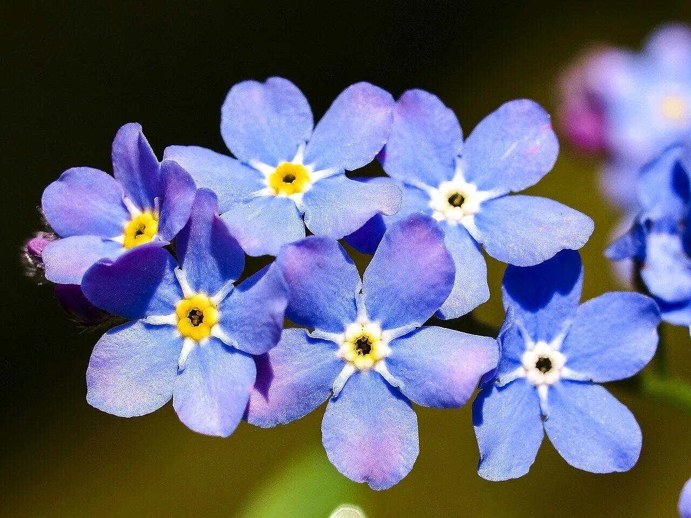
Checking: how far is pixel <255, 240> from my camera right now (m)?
0.034

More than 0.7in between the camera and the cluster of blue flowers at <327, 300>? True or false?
true

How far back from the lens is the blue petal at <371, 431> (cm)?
3.4

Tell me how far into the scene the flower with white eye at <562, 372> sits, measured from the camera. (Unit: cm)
3.7

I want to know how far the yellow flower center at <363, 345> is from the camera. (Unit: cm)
3.5

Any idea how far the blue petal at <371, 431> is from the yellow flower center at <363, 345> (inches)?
0.1

